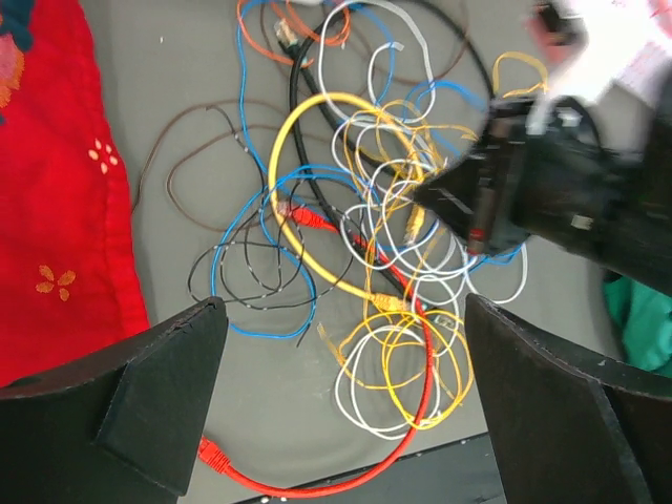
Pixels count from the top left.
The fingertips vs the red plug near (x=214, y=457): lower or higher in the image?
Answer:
The fingertips are higher in the image.
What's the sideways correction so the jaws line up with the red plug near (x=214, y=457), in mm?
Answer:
From here, 96 mm left.
